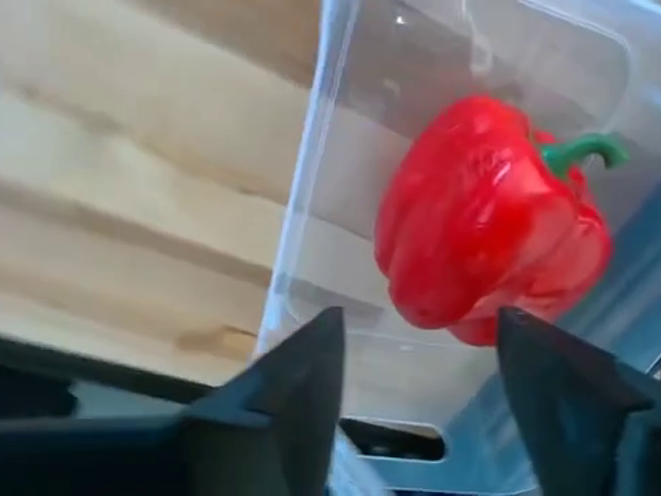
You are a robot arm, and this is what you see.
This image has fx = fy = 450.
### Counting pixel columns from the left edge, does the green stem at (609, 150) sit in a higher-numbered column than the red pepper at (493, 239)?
yes

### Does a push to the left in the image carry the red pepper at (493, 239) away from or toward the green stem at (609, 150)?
away from

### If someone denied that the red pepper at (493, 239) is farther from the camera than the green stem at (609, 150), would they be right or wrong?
right

